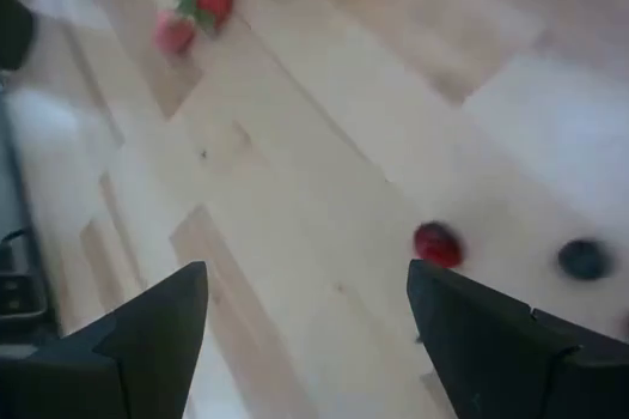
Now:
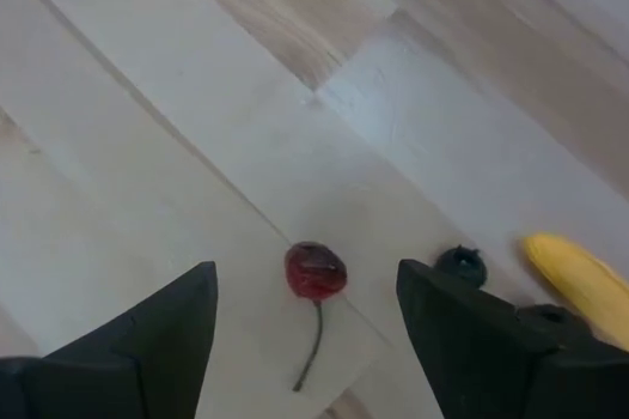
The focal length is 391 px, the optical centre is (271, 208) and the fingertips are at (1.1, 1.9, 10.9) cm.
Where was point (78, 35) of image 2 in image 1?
[293, 80]
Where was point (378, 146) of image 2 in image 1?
[511, 147]
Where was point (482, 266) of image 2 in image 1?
[603, 257]
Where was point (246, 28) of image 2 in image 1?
[407, 63]
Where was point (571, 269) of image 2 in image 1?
out of view
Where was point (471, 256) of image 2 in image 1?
[594, 247]
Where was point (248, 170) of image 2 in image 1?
[405, 167]
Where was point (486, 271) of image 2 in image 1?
[607, 262]
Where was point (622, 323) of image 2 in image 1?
out of view
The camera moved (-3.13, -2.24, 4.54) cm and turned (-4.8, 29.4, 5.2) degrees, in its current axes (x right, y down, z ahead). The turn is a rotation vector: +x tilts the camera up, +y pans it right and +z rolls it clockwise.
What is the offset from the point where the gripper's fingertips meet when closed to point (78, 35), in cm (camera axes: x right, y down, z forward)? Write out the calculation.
In image 1: (293, 80)
Lens distortion: small, but the shift is too small to rely on once the turn is undone
Depth ≈ 15.1 cm
Right of the camera ≈ -7.6 cm
Down from the camera ≈ -6.8 cm
From the fingertips = (right, down, depth) - fingertips = (-7.6, -6.8, 15.1) - (1.1, 1.9, 10.9) = (-8.7, -8.7, 4.2) cm
Between the fingers? no
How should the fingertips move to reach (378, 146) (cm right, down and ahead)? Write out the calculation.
In image 1: (511, 147)
Lens distortion: small
Without the rotation = (511, 147) rotated by (4.8, -29.4, -5.2) degrees = (281, 113)
Parallax in x = 281 - 378 = -97 px
Pixels from centre = 281 - 271 = 10 px
Depth = (focal length × move right - pixels from centre × move ahead) / parallax = (391 × (-3.13) - 10 × 4.54) / (-97) = (-1223.83 - 45.4) / (-97) = -1269.23 / (-97) = 13.1 cm
Right of the camera = (x - centre x) × depth / focal length = (378 - 271) × 13.1 / 391 = 3.6 cm
Down from the camera = (y - centre y) × depth / focal length = (146 - 208) × 13.1 / 391 = -2.1 cm
From the fingertips = (right, down, depth) - fingertips = (3.6, -2.1, 13.1) - (1.1, 1.9, 10.9) = (2.5, -4.0, 2.2) cm
Between the fingers? no
